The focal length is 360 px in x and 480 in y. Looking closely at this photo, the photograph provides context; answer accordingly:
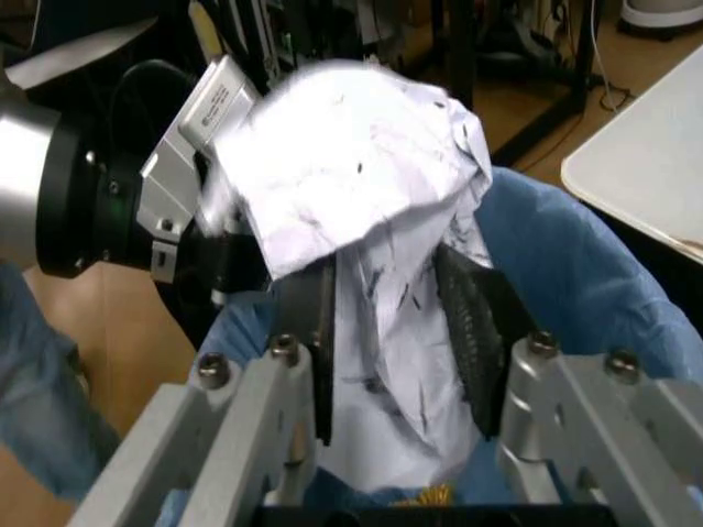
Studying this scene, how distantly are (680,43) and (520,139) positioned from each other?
105.2 centimetres

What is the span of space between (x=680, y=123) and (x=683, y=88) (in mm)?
43

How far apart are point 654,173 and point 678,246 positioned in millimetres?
53

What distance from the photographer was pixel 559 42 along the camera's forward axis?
1.99m

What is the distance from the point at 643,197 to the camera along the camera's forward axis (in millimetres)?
232

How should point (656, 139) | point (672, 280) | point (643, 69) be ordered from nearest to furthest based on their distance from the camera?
point (672, 280) < point (656, 139) < point (643, 69)

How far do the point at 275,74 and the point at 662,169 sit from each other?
2.66 metres

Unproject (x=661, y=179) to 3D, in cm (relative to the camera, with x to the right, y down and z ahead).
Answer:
(20.7, -4.2, 23.6)

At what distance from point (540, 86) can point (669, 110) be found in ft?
6.08

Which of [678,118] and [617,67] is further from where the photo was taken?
[617,67]

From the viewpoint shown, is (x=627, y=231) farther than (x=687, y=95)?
No

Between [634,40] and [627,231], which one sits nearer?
[627,231]

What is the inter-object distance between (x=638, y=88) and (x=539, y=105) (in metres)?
0.41

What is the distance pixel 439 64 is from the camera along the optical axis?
88.72 inches

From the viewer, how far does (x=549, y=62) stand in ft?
5.77

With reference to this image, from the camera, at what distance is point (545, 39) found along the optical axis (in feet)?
5.94

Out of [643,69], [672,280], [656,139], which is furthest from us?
[643,69]

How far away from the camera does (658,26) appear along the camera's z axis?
1.78 metres

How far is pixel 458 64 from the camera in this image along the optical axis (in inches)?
45.75

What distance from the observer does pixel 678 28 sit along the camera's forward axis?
1.87m

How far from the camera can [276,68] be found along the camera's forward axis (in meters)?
2.62

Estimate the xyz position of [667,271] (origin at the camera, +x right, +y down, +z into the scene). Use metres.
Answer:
(0.196, 0.004, 0.219)

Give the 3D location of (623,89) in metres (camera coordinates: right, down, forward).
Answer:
(1.284, -0.615, 1.674)
